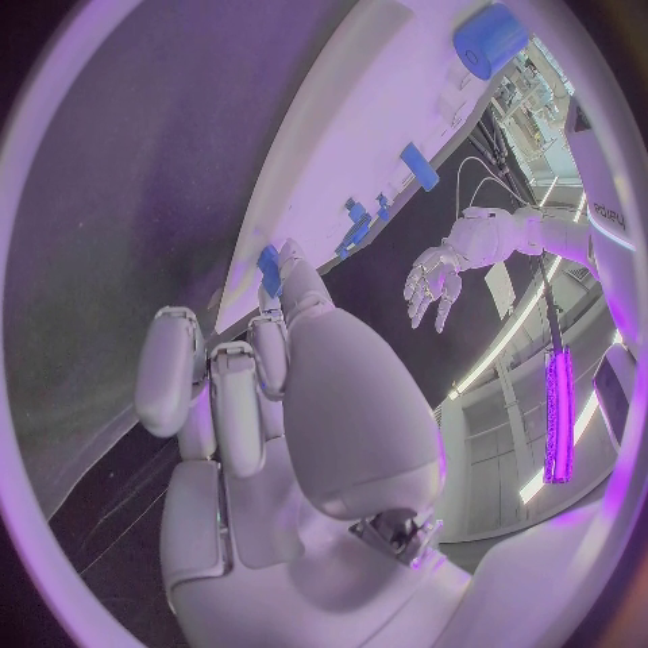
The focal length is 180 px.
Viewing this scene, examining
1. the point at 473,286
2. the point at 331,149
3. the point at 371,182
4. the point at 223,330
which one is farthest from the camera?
the point at 473,286

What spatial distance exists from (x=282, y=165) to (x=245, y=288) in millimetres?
92

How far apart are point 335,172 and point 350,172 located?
0.017m

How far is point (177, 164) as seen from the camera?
3.9 centimetres

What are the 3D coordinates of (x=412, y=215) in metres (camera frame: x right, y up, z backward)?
(0.455, 0.415, -0.747)

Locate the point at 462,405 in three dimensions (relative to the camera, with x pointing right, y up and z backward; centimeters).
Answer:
(252.8, -115.7, -245.6)

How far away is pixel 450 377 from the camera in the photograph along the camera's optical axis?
102.3 centimetres

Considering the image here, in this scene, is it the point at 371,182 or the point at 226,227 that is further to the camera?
the point at 371,182

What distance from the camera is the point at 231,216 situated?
79 millimetres

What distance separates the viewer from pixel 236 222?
8.5 cm

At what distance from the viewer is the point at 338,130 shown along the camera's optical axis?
0.192 ft

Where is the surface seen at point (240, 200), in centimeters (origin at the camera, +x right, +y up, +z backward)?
(-3.7, 4.8, -7.6)

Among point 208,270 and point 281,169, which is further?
point 208,270

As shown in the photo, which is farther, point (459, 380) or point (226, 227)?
point (459, 380)

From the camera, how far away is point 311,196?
88mm

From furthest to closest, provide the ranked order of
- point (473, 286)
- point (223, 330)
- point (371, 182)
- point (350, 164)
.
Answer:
1. point (473, 286)
2. point (223, 330)
3. point (371, 182)
4. point (350, 164)

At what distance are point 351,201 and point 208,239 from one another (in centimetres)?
10.2

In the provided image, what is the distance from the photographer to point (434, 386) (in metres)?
1.050

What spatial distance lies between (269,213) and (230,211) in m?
0.019

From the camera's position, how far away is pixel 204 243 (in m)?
0.077

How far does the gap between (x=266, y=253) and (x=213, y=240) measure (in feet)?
0.130

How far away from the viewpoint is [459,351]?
97.9 centimetres

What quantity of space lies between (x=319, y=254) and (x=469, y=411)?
350.8 cm
